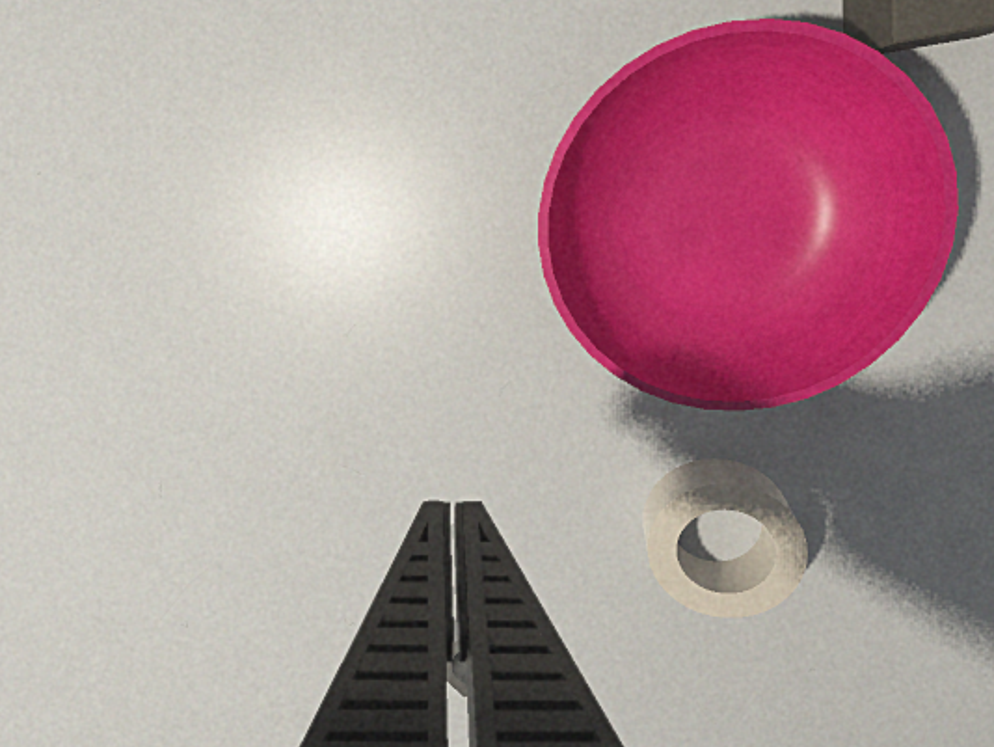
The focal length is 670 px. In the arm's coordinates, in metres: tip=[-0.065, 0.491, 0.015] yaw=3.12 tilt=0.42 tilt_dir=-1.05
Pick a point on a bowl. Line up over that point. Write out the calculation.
Bowl: pixel (747, 215)
Going straight down, the gripper lands at: (508, 356)
Offset right in the picture ≈ 0.076 m
Offset up in the picture ≈ 0.056 m
Picture right, in the arm's axes = (cos(yaw), sin(yaw)) = (cos(3.12), sin(3.12)) = (-1.000, 0.022)
Picture up, in the arm's axes = (-sin(yaw), cos(yaw)) = (-0.022, -1.000)
Move = offset right · picture right + offset up · picture up = 0.076 · (-1.000, 0.022) + 0.056 · (-0.022, -1.000) = (-0.077, -0.054) m
Target = tip + move = (-0.065, 0.491) + (-0.077, -0.054) = (-0.142, 0.437) m
Length of the move = √((-0.077)² + (-0.054)²) = 0.094 m
Lined up already (within 0.02 m)? 0.094 ≥ 0.02, so no
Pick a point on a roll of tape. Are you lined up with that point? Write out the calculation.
Roll of tape: pixel (736, 576)
Going straight down, the gripper lands at: (508, 356)
Offset right in the picture ≈ 0.086 m
Offset up in the picture ≈ -0.072 m
Picture right, in the arm's axes = (cos(yaw), sin(yaw)) = (cos(3.12), sin(3.12)) = (-1.000, 0.022)
Picture up, in the arm's axes = (-sin(yaw), cos(yaw)) = (-0.022, -1.000)
Move = offset right · picture right + offset up · picture up = 0.086 · (-1.000, 0.022) + (-0.072) · (-0.022, -1.000) = (-0.084, 0.074) m
Target = tip + move = (-0.065, 0.491) + (-0.084, 0.074) = (-0.149, 0.565) m
Length of the move = √((-0.084)² + 0.074²) = 0.112 m
Lined up (within 0.02 m)? 0.112 ≥ 0.02, so no
